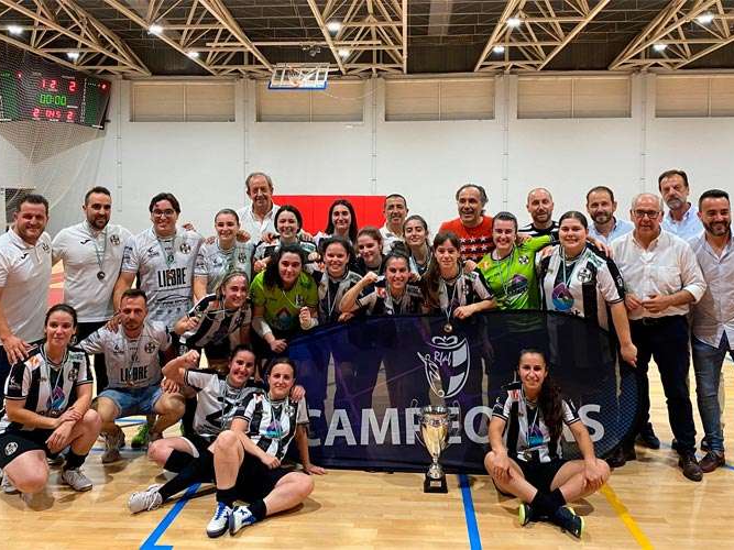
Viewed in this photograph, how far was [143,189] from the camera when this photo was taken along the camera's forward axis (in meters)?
24.5

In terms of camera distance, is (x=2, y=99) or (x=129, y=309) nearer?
(x=129, y=309)

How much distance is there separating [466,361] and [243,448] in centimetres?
162

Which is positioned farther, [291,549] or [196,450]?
[196,450]

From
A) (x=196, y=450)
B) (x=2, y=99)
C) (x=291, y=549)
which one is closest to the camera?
(x=291, y=549)

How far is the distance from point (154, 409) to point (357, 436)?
4.90 feet

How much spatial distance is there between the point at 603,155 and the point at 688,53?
13.2 feet

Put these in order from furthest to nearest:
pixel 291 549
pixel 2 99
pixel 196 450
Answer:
pixel 2 99 → pixel 196 450 → pixel 291 549

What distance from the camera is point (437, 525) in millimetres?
3841

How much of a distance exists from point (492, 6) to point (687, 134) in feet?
28.9

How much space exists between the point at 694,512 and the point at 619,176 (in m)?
21.0

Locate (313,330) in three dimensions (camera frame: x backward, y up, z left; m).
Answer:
(-4.77, -0.40, 0.39)

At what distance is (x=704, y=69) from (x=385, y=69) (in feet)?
35.5

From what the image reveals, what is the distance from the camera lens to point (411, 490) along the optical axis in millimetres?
4363

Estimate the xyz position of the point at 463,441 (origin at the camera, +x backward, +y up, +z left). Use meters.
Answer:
(-4.62, -1.15, -0.67)

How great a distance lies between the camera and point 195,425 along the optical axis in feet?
15.3

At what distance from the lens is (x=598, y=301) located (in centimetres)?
456

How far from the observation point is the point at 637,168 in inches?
914

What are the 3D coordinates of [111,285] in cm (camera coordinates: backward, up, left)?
(-508, -8, 195)

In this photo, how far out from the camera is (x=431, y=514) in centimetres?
399

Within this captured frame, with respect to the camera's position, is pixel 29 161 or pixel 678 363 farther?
pixel 29 161

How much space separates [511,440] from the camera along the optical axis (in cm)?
421

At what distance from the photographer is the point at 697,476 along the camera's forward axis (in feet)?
14.7
